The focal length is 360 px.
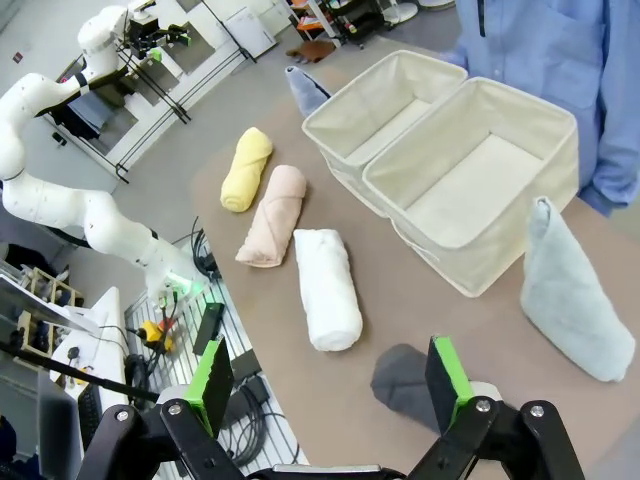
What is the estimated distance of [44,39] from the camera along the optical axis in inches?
104.35

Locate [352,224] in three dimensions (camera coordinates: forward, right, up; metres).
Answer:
(0.689, 0.060, 0.046)

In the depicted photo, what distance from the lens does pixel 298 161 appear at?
0.871 metres

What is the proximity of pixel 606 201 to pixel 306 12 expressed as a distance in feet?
10.917

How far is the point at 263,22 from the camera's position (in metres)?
3.632

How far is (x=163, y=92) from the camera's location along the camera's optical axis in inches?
150.95

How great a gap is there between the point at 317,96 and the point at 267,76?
2.948 m

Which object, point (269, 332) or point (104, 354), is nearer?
point (269, 332)

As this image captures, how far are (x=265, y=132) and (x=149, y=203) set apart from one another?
8.808ft

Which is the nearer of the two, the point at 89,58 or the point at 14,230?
the point at 89,58

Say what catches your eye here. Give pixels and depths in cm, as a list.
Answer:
- dark grey roll (400, 384): 42.5 cm

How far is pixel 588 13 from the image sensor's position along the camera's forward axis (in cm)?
32.9

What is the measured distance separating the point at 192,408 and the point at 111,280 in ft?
11.235

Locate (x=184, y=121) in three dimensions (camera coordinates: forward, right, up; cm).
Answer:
(389.3, -160.4, 149.5)

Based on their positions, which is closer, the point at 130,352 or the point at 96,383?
the point at 96,383

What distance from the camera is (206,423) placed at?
0.332 feet

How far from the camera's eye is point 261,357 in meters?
0.639

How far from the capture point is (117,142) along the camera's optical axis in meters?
3.907
